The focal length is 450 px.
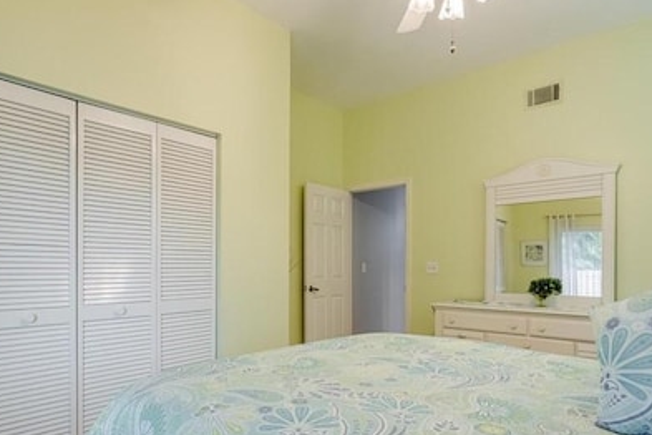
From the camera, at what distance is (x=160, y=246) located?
2.58 m

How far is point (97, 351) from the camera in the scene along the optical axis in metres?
2.23

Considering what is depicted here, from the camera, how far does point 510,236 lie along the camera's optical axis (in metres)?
3.86

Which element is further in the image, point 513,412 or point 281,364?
point 281,364

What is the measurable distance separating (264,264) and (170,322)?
82 centimetres

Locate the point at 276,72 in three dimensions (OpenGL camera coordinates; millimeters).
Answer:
(-382, 1044, -3415)

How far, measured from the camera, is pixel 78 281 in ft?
7.19

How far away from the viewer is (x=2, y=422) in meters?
1.85

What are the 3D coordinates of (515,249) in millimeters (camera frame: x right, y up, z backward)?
(1551, -292, -3835)

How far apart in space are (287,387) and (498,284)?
308 centimetres

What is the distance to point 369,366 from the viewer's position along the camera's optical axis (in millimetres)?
1504

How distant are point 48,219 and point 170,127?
36.0 inches

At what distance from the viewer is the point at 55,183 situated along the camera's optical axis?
216 centimetres

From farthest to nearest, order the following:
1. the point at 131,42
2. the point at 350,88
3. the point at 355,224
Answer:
the point at 355,224 → the point at 350,88 → the point at 131,42

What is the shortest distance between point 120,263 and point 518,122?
3.28 meters

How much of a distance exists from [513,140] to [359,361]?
298 centimetres

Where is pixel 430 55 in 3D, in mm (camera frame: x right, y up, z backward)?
(829, 1286, -3897)

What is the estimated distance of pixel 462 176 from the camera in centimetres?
419

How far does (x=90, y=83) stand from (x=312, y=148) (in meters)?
2.67

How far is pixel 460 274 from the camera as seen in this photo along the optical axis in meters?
4.10

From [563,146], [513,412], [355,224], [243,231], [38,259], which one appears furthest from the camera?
[355,224]

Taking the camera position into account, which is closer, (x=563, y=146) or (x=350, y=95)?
(x=563, y=146)

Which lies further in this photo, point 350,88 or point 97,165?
point 350,88
